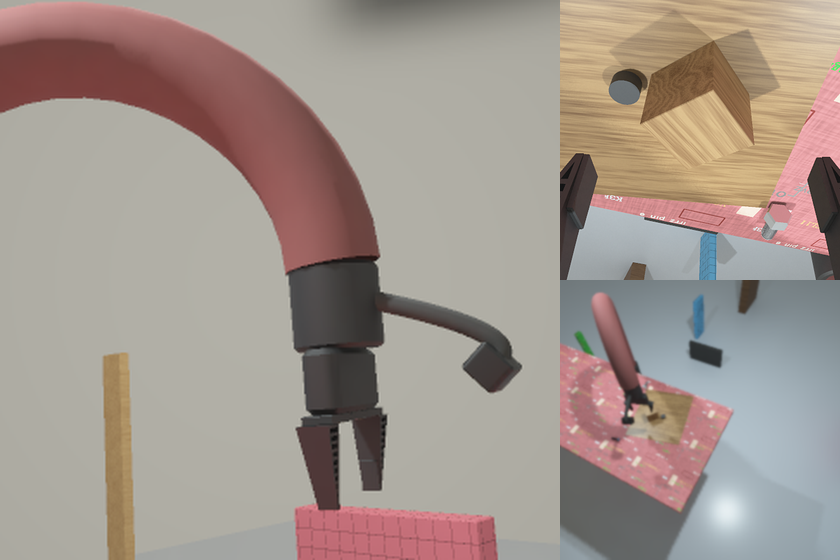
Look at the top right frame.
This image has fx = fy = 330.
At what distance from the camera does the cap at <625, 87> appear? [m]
About 0.237 m

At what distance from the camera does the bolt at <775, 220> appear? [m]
About 0.346 m

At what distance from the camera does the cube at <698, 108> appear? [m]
About 0.194 m

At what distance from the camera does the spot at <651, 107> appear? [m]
About 0.211 m

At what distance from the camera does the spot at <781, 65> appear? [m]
About 0.233 m

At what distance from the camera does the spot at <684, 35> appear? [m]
About 0.218 m

